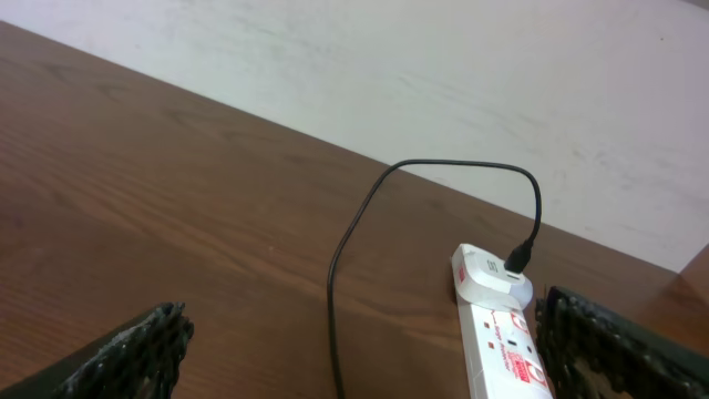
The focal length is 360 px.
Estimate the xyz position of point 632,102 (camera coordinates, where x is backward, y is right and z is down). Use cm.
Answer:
(-52.2, 41.2, -14.0)

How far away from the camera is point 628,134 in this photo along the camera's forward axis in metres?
0.543

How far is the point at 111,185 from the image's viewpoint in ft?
1.178

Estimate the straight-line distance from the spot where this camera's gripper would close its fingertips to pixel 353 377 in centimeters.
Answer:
19.5

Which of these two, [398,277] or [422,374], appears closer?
[422,374]

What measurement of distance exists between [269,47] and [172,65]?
182 millimetres

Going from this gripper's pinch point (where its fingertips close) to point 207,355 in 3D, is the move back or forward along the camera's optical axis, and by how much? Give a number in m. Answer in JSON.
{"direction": "forward", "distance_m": 0.150}

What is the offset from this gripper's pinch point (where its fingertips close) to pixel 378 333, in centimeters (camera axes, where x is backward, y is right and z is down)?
(-21.0, 2.3, 8.0)

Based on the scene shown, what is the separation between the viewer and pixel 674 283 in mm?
560

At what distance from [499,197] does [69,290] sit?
1.945ft

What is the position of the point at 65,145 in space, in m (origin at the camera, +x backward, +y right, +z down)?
(-0.390, -0.313, -0.057)

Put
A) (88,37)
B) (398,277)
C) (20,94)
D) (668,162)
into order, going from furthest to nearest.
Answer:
(88,37) > (668,162) > (20,94) > (398,277)

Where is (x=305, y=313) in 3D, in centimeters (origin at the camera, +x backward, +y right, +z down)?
(-30.1, -3.9, 9.6)

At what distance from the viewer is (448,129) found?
586 millimetres

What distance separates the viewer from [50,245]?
28.0 cm

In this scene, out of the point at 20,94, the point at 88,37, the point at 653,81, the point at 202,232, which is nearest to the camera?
the point at 202,232

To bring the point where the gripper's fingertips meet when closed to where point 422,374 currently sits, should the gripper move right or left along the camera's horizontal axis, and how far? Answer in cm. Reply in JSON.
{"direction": "right", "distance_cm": 5.7}

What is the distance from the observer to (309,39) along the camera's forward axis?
1.830ft

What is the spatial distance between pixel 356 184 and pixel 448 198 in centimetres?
15.7

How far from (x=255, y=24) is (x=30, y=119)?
1.054ft

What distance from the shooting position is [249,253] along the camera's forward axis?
0.339 meters

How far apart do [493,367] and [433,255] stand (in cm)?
15.8

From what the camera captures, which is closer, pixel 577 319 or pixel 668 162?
pixel 577 319

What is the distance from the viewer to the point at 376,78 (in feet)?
1.863

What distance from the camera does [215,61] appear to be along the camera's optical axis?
59.8 cm

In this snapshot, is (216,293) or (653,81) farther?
(653,81)

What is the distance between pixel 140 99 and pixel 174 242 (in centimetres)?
32.8
